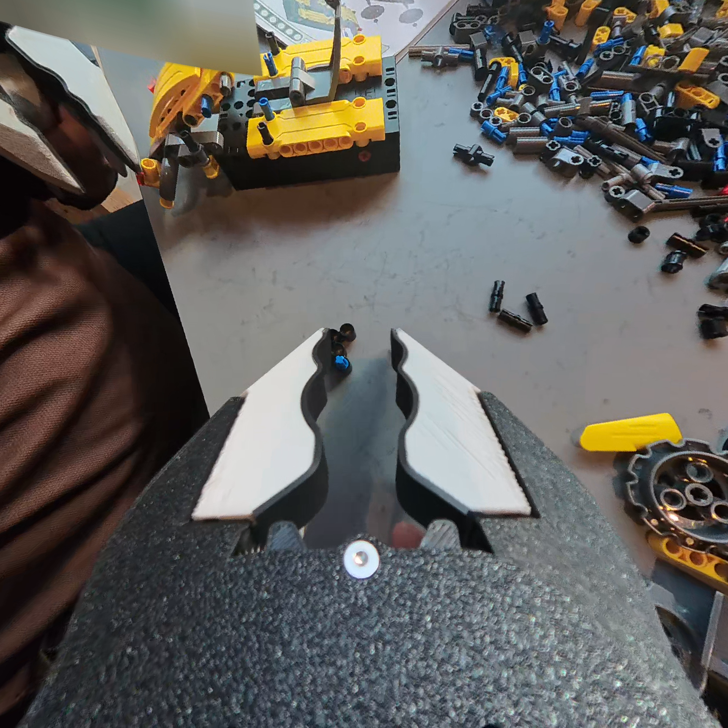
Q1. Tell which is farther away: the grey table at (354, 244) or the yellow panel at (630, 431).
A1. the grey table

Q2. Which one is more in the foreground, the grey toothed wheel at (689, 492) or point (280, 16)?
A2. the grey toothed wheel at (689, 492)

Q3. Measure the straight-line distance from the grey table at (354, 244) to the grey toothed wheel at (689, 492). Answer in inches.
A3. 7.2 inches

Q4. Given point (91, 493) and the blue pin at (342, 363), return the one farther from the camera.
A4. point (91, 493)

